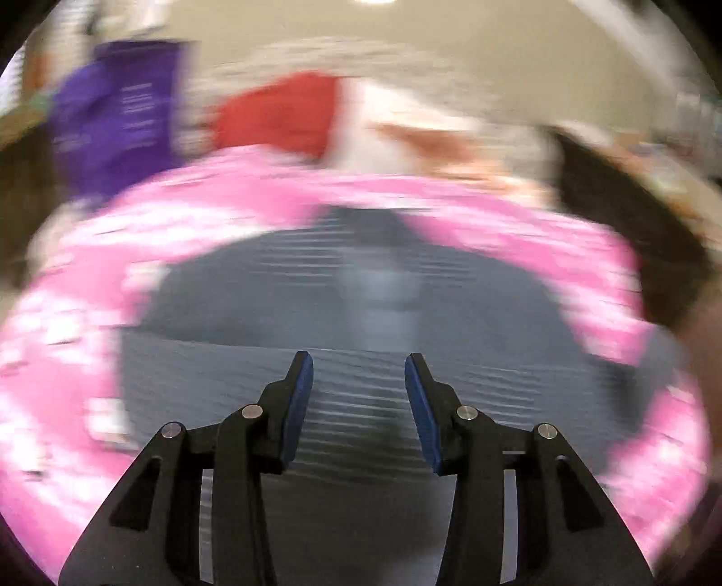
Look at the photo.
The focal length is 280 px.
Between the spot at x=282, y=190 and the jacket at x=361, y=293, the one lying at greater depth is the spot at x=282, y=190.
Looking through the camera, the spot at x=182, y=351 is about 0.17 metres away.
Along the camera's viewing axis, the spot at x=166, y=211 is 0.24 metres out.
Between the spot at x=542, y=324 and the spot at x=574, y=168, the one lying at greater depth is the spot at x=574, y=168.
The depth of the spot at x=381, y=240 is 0.27 metres.
The 3D distance between the jacket at x=361, y=293 and the spot at x=282, y=190 comes to 0.17 metres.
Measured from the camera, the spot at x=460, y=308 is 0.25 metres away.
